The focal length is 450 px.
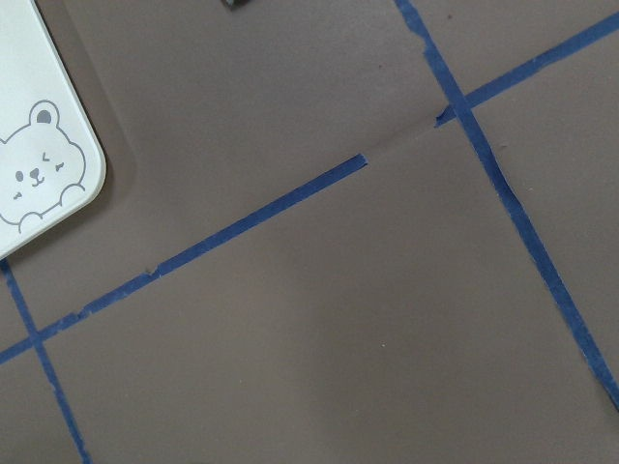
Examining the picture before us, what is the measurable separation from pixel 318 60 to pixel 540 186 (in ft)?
0.573

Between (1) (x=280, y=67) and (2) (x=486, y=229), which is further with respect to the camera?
(1) (x=280, y=67)

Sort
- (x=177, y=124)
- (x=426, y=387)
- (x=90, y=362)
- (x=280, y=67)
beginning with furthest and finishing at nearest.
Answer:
(x=90, y=362) → (x=177, y=124) → (x=280, y=67) → (x=426, y=387)

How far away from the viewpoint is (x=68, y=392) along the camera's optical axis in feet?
1.260

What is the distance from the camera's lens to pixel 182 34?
1.150 ft

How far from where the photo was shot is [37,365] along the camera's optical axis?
0.392m

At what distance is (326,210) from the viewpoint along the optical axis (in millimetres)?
325

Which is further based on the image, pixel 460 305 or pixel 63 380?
pixel 63 380

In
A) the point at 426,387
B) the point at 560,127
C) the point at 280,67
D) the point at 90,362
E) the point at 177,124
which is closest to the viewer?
the point at 560,127

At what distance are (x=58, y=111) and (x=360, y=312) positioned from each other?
0.301 metres

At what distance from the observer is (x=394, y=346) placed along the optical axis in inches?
12.39

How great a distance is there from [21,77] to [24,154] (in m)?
0.067

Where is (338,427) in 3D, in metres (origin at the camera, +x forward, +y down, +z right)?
(0.326, 0.144, 0.020)

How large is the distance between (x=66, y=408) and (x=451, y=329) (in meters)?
0.329

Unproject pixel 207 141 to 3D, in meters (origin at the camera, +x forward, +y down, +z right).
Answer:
(0.347, -0.069, -0.080)

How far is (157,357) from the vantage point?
14.25 inches

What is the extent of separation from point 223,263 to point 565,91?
26.4 cm

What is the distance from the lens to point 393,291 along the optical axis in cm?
31.4

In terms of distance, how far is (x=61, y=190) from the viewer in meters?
0.378

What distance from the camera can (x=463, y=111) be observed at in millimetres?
300

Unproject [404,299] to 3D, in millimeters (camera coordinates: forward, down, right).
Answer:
(312, 48, 66)

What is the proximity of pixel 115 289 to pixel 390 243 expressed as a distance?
0.228m

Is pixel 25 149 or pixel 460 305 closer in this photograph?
pixel 460 305
